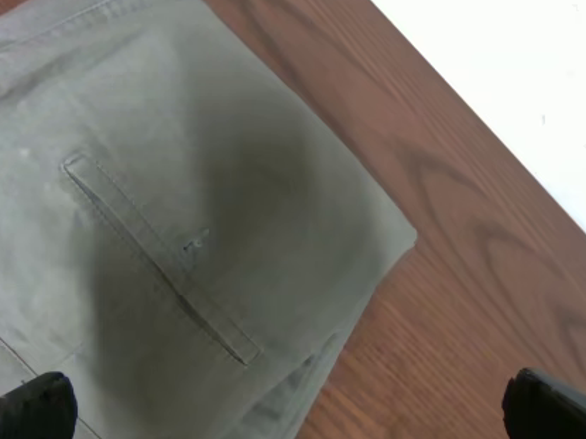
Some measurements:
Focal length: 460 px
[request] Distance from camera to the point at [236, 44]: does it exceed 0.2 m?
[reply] yes
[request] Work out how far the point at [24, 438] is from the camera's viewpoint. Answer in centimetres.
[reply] 7.6 cm
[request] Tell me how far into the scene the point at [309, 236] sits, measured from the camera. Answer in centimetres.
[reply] 27.2 cm
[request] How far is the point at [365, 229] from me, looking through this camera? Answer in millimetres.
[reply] 290 mm
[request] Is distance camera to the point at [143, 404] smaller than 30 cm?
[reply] yes
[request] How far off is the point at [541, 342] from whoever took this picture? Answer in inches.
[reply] 15.0 in
